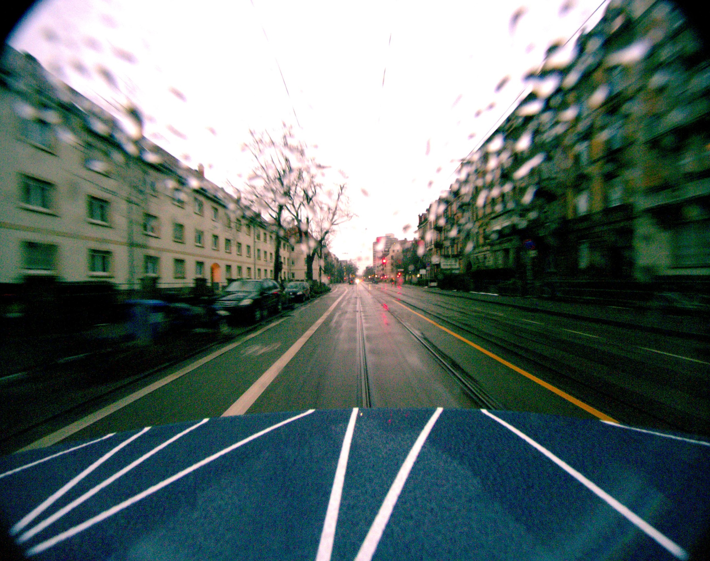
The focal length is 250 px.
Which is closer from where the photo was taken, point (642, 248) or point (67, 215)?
point (67, 215)

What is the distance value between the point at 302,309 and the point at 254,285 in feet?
14.0

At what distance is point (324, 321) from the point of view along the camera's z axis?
10160 millimetres

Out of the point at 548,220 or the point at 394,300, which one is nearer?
the point at 394,300

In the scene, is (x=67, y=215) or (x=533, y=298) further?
(x=533, y=298)

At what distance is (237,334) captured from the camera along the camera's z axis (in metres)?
8.56

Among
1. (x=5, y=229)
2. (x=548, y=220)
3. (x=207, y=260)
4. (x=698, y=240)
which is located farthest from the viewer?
(x=207, y=260)

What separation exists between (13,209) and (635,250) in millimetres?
32376

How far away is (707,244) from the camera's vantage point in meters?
12.3

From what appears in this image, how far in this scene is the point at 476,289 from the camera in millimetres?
23532

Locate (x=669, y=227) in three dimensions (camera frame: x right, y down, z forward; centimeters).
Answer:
(1708, -302, 1361)

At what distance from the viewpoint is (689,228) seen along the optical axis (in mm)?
12989

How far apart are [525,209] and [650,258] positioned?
11.8 metres

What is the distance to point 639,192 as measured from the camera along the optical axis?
15.1 metres

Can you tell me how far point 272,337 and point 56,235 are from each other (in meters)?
13.7

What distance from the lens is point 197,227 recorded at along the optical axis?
23.1m

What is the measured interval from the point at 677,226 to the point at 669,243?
0.91 meters

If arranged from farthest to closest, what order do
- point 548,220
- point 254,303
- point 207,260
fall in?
point 207,260, point 548,220, point 254,303

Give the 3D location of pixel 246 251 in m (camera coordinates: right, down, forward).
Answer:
(-14.62, -4.20, 33.11)

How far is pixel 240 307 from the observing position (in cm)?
935

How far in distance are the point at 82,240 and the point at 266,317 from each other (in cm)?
1137

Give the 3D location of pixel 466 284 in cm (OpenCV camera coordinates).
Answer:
(1132, 16, 2552)

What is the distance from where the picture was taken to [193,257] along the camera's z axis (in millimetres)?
22531
